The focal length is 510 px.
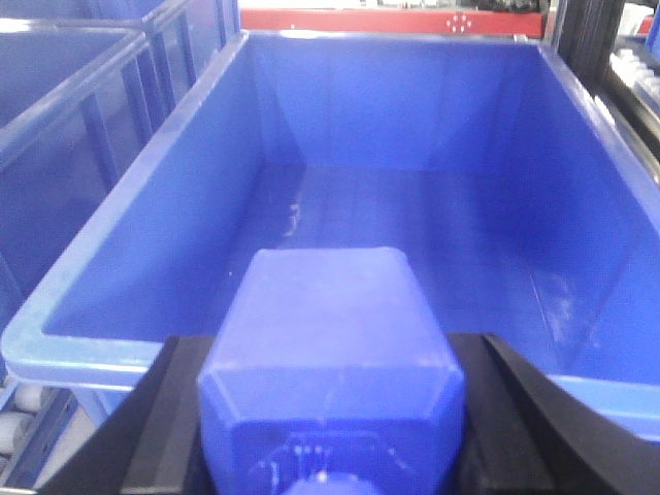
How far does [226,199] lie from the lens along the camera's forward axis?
20.31 inches

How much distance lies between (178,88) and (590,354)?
24.21 inches

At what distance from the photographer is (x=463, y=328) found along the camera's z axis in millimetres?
454

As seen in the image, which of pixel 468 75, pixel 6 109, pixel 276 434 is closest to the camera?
pixel 276 434

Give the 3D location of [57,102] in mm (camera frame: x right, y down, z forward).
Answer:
(-239, -112, 450)

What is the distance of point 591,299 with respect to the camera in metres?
0.384

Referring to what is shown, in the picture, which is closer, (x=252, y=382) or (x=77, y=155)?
(x=252, y=382)

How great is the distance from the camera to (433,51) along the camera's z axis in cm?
57.6

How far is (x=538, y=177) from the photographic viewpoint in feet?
1.697

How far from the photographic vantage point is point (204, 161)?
0.451 meters

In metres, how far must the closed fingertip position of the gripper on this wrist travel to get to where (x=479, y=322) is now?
0.369

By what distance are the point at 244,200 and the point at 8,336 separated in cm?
35.1

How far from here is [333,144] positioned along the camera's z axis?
0.652 metres

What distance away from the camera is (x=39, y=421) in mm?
404

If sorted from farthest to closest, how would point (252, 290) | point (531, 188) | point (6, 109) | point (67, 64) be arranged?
point (6, 109)
point (67, 64)
point (531, 188)
point (252, 290)

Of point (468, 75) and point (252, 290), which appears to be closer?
point (252, 290)

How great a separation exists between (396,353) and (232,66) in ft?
1.636

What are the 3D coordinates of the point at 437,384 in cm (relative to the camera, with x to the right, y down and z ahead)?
(1.5, 2.1, 7.0)

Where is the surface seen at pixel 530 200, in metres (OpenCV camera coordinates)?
(0.207, -0.031, 0.531)

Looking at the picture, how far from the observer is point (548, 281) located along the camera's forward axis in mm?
467

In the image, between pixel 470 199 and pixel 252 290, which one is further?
pixel 470 199

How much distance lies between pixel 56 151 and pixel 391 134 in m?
0.370

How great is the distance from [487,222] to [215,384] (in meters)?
0.543

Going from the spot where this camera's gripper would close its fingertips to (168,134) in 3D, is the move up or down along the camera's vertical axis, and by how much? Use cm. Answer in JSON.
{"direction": "up", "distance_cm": 10.5}

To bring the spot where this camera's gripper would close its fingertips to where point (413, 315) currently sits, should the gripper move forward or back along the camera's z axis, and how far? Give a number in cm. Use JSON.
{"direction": "back", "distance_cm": 3.8}

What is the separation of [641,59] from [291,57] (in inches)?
29.70

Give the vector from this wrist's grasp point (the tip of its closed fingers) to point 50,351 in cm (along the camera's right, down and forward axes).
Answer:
(-12.8, 2.5, 11.5)
